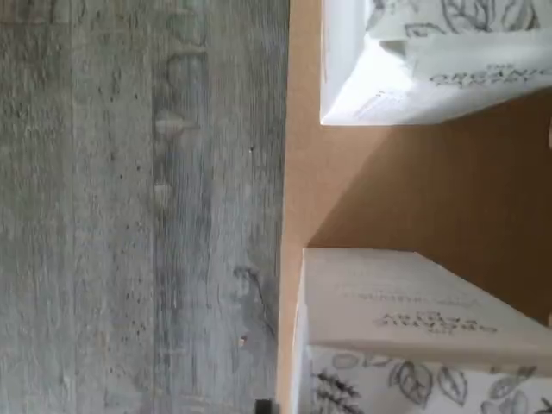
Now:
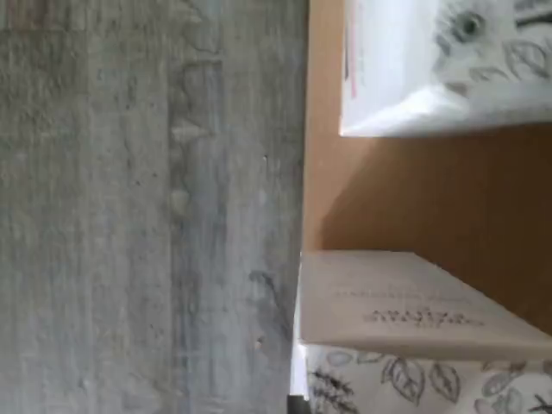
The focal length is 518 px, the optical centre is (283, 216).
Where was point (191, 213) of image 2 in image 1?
[175, 207]
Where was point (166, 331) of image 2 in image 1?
[149, 327]
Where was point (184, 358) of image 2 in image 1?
[166, 355]
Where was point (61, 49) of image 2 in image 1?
[45, 41]
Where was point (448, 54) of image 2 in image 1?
[381, 10]
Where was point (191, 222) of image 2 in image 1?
[174, 217]
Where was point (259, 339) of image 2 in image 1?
[243, 336]
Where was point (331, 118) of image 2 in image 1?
[311, 108]
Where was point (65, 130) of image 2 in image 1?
[48, 122]
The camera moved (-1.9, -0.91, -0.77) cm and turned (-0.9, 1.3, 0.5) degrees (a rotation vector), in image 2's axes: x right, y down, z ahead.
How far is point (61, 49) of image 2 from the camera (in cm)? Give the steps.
In image 1: (45, 41)
Lens distortion: small
With the camera's turn undone = (45, 41) rotated by (0.9, -1.3, -0.5) degrees = (28, 32)
Disparity in x = 28 − 61 = -33 px
Pixels from centre = 28 − 283 = -255 px
Depth = (focal length × move right − pixels from centre × move ahead) ÷ disparity = (518 × (-1.9) − (-255) × (-0.77)) ÷ (-33) = (-984.2 − 196.35) ÷ (-33) = -1180.55 ÷ (-33) = 35.8 cm
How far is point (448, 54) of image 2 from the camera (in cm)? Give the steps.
In image 1: (381, 10)
Lens distortion: small
With the camera's turn undone = (381, 10) rotated by (0.9, -1.3, -0.5) degrees = (368, 1)
Disparity in x = 368 − 448 = -80 px
Pixels from centre = 368 − 283 = 85 px
Depth = (focal length × move right − pixels from centre × move ahead) ÷ disparity = (518 × (-1.9) − 85 × (-0.77)) ÷ (-80) = (-984.2 − (-65.45)) ÷ (-80) = -918.75 ÷ (-80) = 11.5 cm
